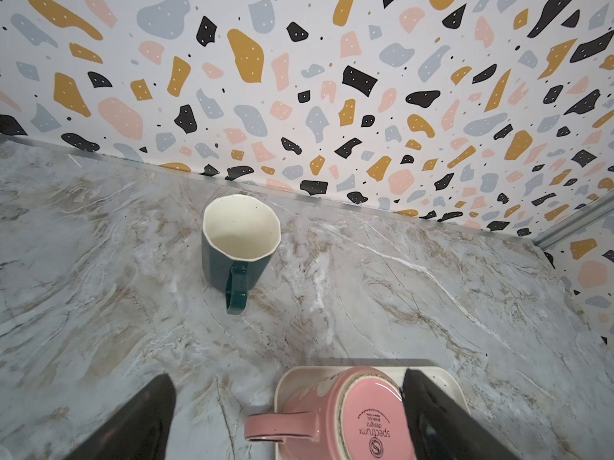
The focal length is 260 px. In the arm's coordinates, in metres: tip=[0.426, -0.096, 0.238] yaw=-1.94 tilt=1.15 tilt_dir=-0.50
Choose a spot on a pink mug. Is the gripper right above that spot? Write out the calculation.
Pink mug: at (342, 419)
Spot straight below the gripper: (223, 437)
Offset right in the image ≈ 0.075 m
Offset up in the image ≈ 0.003 m
Image right, in the arm's axes = (cos(yaw), sin(yaw)) = (cos(-1.94), sin(-1.94)) = (-0.361, -0.933)
Image up, in the arm's axes = (-sin(yaw), cos(yaw)) = (0.933, -0.361)
Move = offset right × image right + offset up × image up = 0.075 × (-0.361, -0.933) + 0.003 × (0.933, -0.361) = (-0.024, -0.071) m
New position = tip + move = (0.426, -0.096) + (-0.024, -0.071) = (0.402, -0.167) m
Length of the move = √((-0.024)² + (-0.071)²) = 0.075 m
Lined up (within 0.02 m)? 0.075 ≥ 0.02, so no
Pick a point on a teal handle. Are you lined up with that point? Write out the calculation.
Teal handle: at (237, 286)
Spot straight below the gripper: (223, 437)
Offset right in the image ≈ -0.012 m (measured parallel to the ground, though from here the point appears right of the landing spot)
Offset up in the image ≈ 0.106 m
Image right, in the arm's axes = (cos(yaw), sin(yaw)) = (cos(-1.94), sin(-1.94)) = (-0.361, -0.933)
Image up, in the arm's axes = (-sin(yaw), cos(yaw)) = (0.933, -0.361)
Move = offset right × image right + offset up × image up = -0.012 × (-0.361, -0.933) + 0.106 × (0.933, -0.361) = (0.103, -0.027) m
New position = tip + move = (0.426, -0.096) + (0.103, -0.027) = (0.529, -0.123) m
Length of the move = √(0.103² + (-0.027)²) = 0.106 m
Lined up (within 0.02 m)? 0.106 ≥ 0.02, so no
